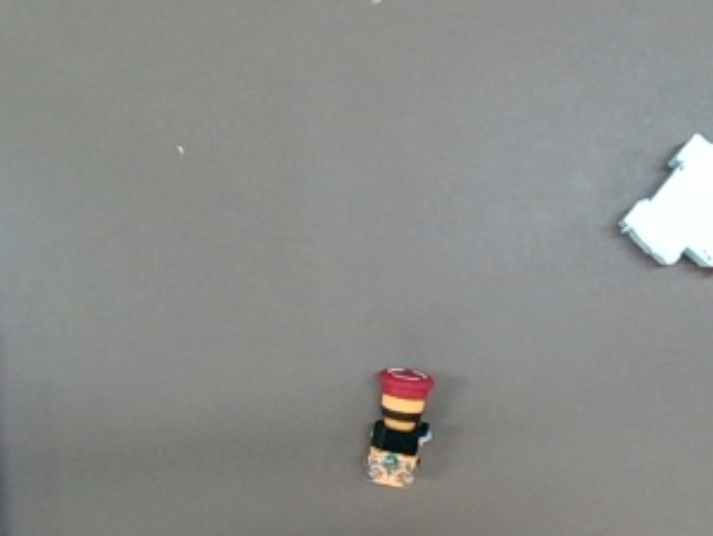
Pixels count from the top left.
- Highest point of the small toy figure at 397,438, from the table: 2.8 cm
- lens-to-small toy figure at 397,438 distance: 62.4 cm
